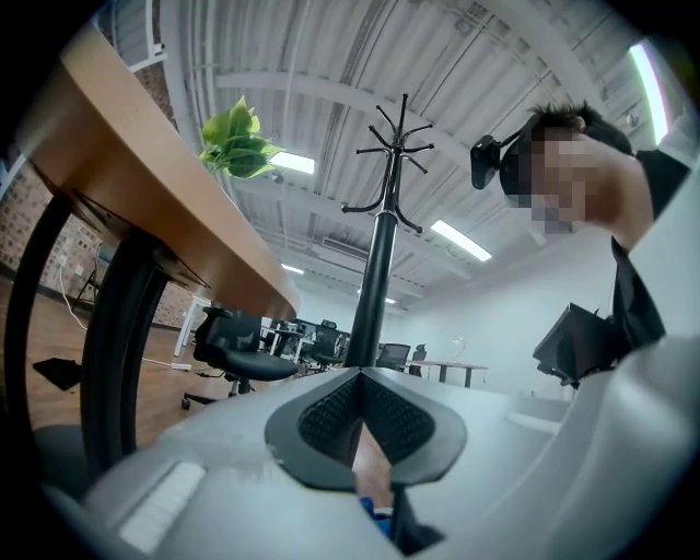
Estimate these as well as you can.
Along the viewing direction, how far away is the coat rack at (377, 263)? 0.30 m, roughly.
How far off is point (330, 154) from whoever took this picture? About 1.93 m.
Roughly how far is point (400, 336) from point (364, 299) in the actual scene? It's about 5.40 m.
